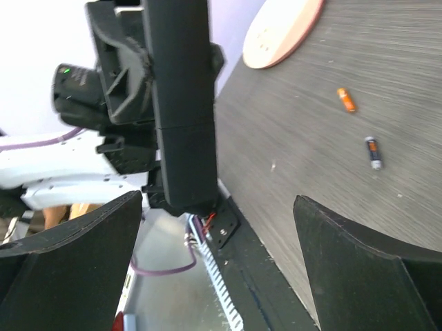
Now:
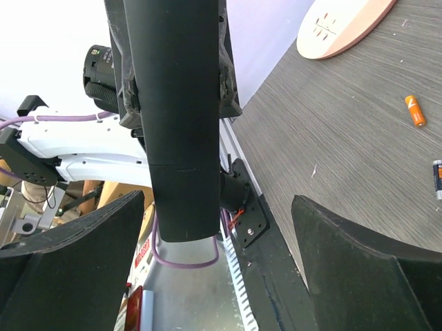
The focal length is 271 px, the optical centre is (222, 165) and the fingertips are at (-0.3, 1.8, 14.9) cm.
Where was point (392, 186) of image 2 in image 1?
[338, 166]
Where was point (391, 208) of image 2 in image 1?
[340, 184]
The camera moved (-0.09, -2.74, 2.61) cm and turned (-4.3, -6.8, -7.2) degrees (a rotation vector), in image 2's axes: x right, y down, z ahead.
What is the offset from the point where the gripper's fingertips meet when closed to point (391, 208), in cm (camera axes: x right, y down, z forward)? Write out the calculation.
Same point in image 1: (340, 184)
Lens distortion: small
With the camera's turn undone = (340, 184) rotated by (4.3, 6.8, 7.2) degrees = (378, 182)
Shift in y = 182 - 208 = -26 px
Pixels from centre = 182 - 165 = 17 px
Depth = (focal length * move down - pixels from centre * move ahead) / shift = (271 * (-2.74) - 17 * 2.61) / (-26) = (-742.54 - 44.37) / (-26) = -786.91 / (-26) = 30.3 cm
Right of the camera ≈ 19.1 cm
Down from the camera ≈ 4.9 cm
Offset = (right, down, depth) - fingertips = (19.1, 4.9, 30.3) - (-0.3, 1.8, 14.9) = (19.4, 3.1, 15.4) cm
Would closing now pinch that exact spot? no
